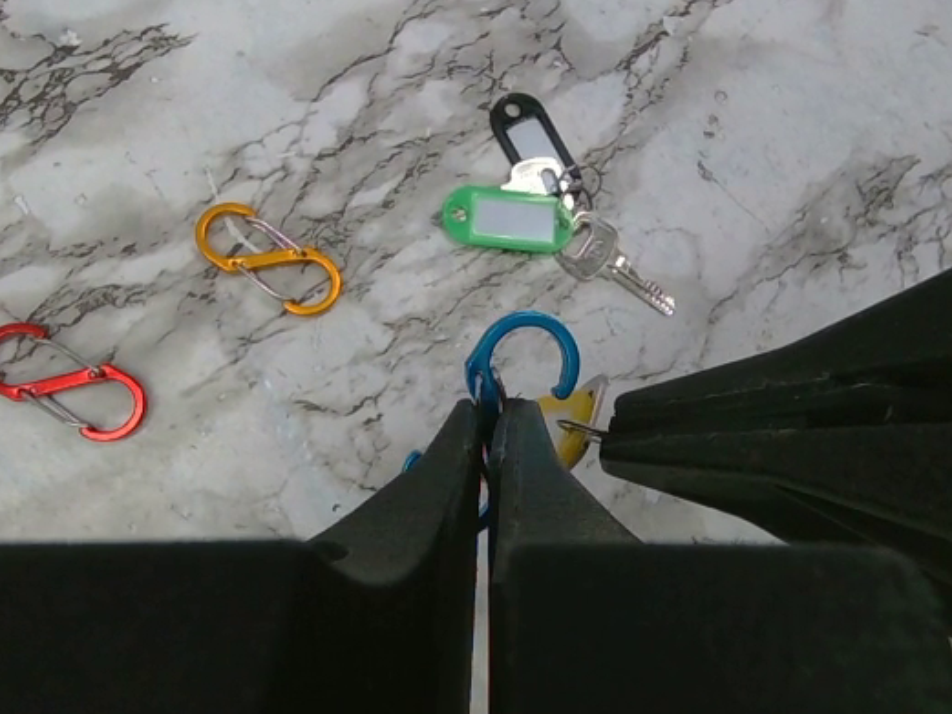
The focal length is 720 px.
Input: If this photo were mirrored left to right, would the orange clip at x=293, y=252 end up on the left half?
(A) yes
(B) no
Output: (B)
Input: In a depth map coloured red for near and blue for far, would the green key at x=479, y=216 be bluer than the blue clip at x=483, y=386?
(A) no
(B) yes
Output: (B)
Input: If you scatter-plot the objects' pixel coordinates on matplotlib's default y-up axes without inverting them, which of the orange clip at x=293, y=252 or the blue clip at x=483, y=386 is plotted lower?
(A) the orange clip
(B) the blue clip
Output: (A)
Input: If you covered the left half of this photo with your hand, would most of the orange clip at x=293, y=252 still be visible?
(A) yes
(B) no
Output: (B)
